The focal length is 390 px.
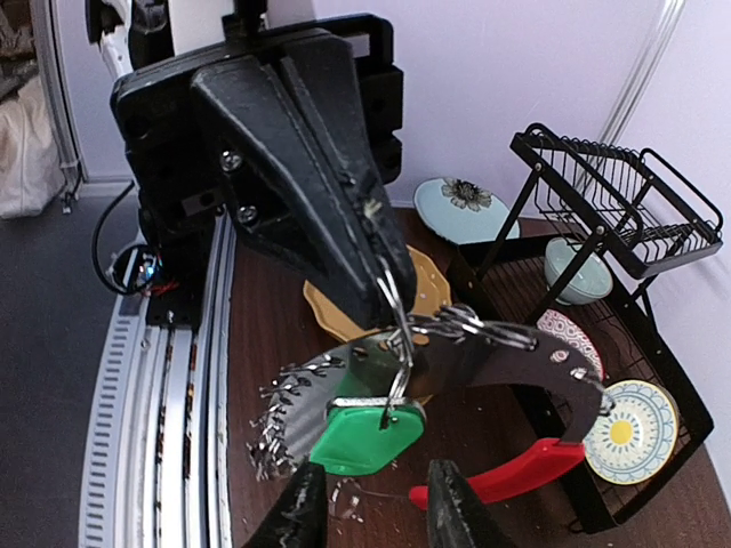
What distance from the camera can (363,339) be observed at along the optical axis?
0.085 m

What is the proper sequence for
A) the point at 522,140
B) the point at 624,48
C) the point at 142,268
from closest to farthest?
the point at 522,140 → the point at 142,268 → the point at 624,48

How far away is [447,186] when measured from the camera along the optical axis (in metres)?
0.703

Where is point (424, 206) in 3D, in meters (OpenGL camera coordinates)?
(0.093, 0.112, -0.660)

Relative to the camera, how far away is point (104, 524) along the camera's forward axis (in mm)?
252

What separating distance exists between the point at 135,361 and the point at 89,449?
0.379 feet

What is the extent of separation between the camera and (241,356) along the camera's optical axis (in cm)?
41.7

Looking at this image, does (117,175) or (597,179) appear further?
(117,175)

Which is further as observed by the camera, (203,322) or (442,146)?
(442,146)

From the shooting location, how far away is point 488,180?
2.417ft

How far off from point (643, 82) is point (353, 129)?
79.6cm

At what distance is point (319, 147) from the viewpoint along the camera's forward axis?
0.083m

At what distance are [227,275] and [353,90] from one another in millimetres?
442

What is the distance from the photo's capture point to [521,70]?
56.9 cm

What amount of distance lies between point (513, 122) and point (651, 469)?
23.56 inches

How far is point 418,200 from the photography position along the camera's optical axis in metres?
0.659

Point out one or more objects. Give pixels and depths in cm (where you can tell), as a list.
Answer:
- green-headed key (366,434): 9.1 cm
- curved red clip (514,473)

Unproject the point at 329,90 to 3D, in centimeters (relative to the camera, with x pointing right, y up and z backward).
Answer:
(-1.0, 4.5, -9.0)
